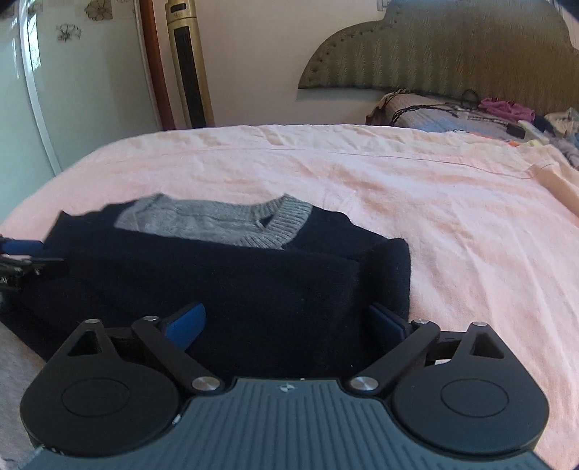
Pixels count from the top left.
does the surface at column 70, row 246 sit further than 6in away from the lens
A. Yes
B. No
A.
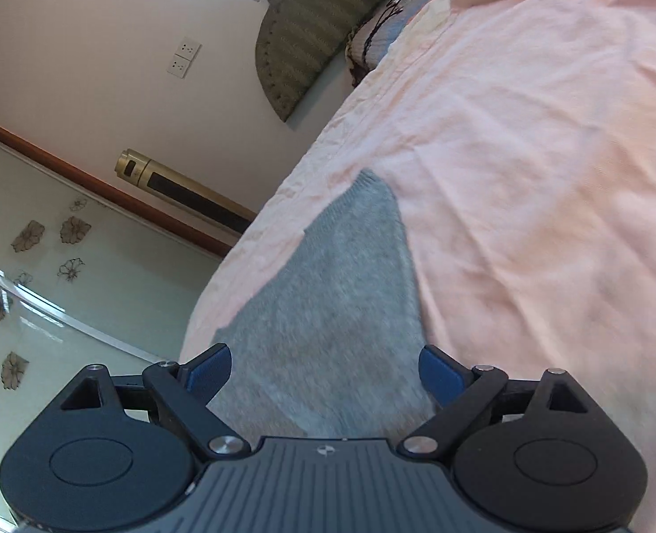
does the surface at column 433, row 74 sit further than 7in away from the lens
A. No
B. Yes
B.
